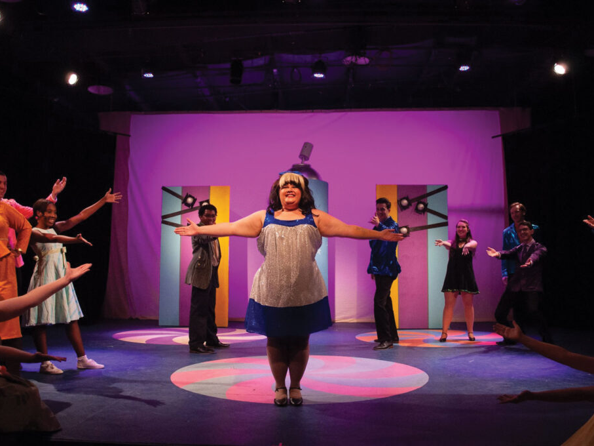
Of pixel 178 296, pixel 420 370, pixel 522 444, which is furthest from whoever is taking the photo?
pixel 178 296

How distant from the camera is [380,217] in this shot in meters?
6.01

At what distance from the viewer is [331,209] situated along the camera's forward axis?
28.2ft

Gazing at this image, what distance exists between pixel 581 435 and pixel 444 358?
319 centimetres

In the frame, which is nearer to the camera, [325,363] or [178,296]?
[325,363]

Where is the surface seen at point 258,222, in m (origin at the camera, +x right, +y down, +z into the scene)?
(-0.27, -0.01, 3.50)

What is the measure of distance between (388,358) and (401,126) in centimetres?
474

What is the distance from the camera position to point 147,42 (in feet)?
21.7

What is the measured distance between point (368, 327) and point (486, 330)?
1.76m

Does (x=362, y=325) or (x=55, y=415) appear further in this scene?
(x=362, y=325)

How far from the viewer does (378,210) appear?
236 inches

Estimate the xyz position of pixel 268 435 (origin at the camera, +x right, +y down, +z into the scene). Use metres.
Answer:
(-0.15, 1.13, 2.69)

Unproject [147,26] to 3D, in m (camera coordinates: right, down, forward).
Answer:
(-1.87, -2.46, 6.32)

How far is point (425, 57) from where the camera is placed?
8.38 metres

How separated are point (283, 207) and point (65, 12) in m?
4.48

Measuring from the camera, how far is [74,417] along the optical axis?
300cm

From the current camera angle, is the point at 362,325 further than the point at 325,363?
Yes

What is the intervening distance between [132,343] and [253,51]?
419 cm

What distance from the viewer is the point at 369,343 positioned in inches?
246

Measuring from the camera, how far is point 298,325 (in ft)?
10.9

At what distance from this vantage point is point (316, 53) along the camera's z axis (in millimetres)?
7399

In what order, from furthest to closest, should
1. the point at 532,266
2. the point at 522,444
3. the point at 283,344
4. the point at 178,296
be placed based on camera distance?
the point at 178,296, the point at 532,266, the point at 283,344, the point at 522,444

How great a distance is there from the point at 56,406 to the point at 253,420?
132 centimetres
